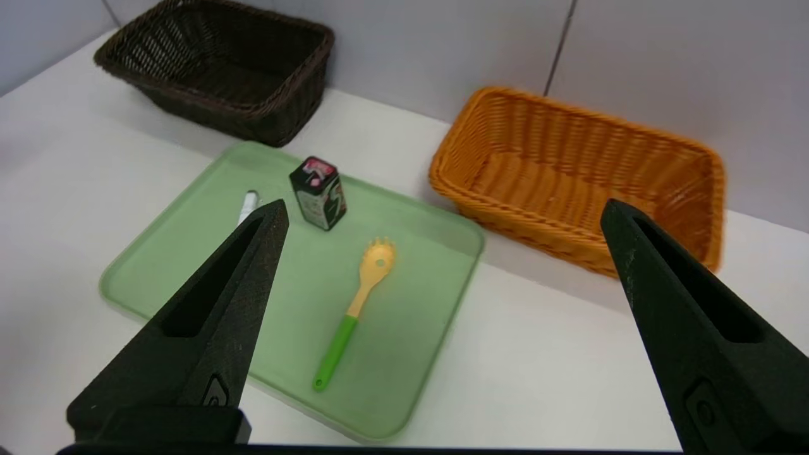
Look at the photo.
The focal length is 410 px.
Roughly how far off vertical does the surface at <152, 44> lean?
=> 9°.
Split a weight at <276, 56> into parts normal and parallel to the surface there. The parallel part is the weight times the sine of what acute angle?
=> 83°.
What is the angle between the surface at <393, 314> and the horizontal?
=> 0°.
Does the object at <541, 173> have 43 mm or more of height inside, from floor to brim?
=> Yep.
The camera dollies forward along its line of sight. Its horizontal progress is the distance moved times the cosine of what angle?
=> 55°.
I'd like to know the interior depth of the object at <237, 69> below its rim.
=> 92 mm.
